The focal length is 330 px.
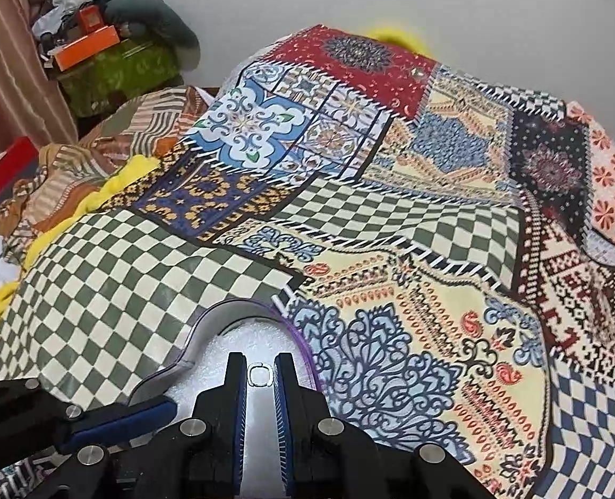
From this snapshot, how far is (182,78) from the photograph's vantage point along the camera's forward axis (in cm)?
149.2

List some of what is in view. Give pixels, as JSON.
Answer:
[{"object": "tiny silver ring", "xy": [261, 374]}]

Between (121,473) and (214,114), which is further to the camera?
(214,114)

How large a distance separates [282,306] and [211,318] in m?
0.04

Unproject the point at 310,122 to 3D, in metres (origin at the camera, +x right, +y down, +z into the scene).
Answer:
(0.008, -0.157, 0.388)

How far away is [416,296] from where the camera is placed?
199 mm

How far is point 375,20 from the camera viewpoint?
3.221ft

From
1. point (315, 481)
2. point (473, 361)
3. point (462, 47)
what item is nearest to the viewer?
point (315, 481)

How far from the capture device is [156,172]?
0.992 feet

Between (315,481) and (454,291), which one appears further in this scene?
(454,291)

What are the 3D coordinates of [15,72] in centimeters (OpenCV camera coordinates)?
(-135.1, -94.8, 94.6)

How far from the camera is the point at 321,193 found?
0.32 metres

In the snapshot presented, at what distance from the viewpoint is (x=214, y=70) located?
140.1 centimetres

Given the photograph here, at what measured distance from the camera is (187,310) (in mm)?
189

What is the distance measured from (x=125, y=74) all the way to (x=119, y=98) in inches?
11.66

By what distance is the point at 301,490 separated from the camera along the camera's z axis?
0.06 meters

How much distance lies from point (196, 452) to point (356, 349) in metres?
0.12

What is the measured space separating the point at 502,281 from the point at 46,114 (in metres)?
1.87
